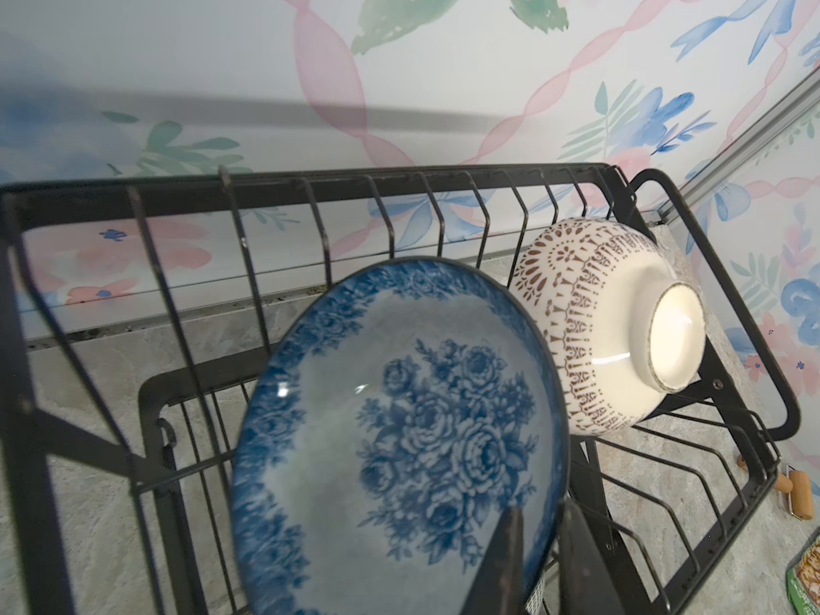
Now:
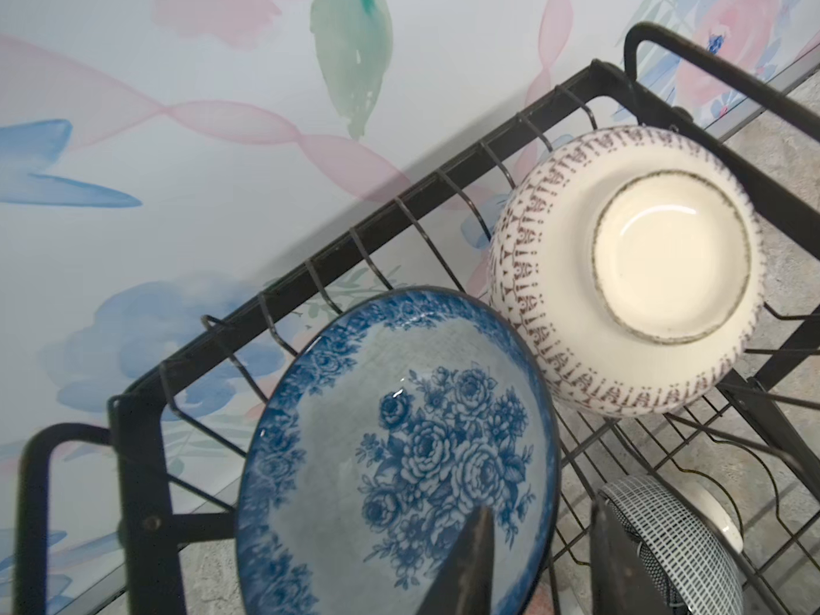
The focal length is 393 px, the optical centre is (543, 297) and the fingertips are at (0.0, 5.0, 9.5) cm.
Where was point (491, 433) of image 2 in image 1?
[496, 415]
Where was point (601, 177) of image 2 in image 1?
[648, 266]
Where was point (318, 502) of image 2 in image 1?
[316, 464]
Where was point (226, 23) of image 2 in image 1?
out of view
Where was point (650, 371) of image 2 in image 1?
[633, 403]
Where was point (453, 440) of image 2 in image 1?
[457, 416]
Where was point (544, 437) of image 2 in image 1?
[552, 431]
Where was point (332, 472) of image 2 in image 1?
[331, 434]
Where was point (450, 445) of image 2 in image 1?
[453, 420]
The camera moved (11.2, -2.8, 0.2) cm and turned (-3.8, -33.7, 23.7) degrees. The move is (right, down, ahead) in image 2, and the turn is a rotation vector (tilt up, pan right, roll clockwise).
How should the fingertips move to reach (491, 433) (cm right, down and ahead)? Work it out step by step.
Match in image 1: (496, 415)
Lens distortion: small
With the camera's turn undone = (496, 415) rotated by (3.8, 33.7, -23.7) degrees = (790, 360)
Parallax in x = 790 - 491 = 299 px
Pixels from centre = 790 - 543 = 247 px
Depth = (focal length * move right - pixels from centre * move ahead) / parallax = (393 * 11.2 - 247 * 0.2) / 299 = (4401.6 - 49.4) / 299 = 4352.2 / 299 = 14.6 cm
Right of the camera ~ -1.9 cm
Down from the camera ~ 4.7 cm
From the fingertips = (right, down, depth) - fingertips = (-1.9, 4.7, 14.6) - (0.0, 5.0, 9.5) = (-1.9, -0.3, 5.1) cm
Between the fingers? no
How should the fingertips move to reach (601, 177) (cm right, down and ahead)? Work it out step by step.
Match in image 1: (648, 266)
Lens distortion: small
With the camera's turn undone = (648, 266) rotated by (3.8, 33.7, -23.7) degrees = (939, 100)
Parallax in x = 939 - 601 = 338 px
Pixels from centre = 939 - 543 = 396 px
Depth = (focal length * move right - pixels from centre * move ahead) / parallax = (393 * 11.2 - 396 * 0.2) / 338 = (4401.6 - 79.2) / 338 = 4322.4 / 338 = 12.8 cm
Right of the camera ~ 1.9 cm
Down from the camera ~ -3.7 cm
From the fingertips = (right, down, depth) - fingertips = (1.9, -3.7, 12.8) - (0.0, 5.0, 9.5) = (1.9, -8.7, 3.3) cm
Between the fingers? no
